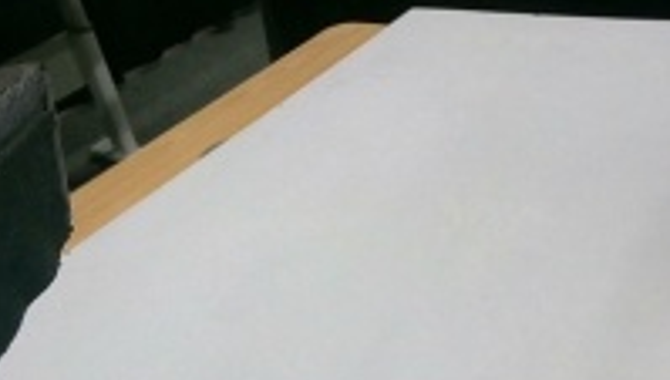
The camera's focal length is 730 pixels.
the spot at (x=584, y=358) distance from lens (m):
0.30
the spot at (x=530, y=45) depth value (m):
0.57
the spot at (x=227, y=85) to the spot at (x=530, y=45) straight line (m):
1.79
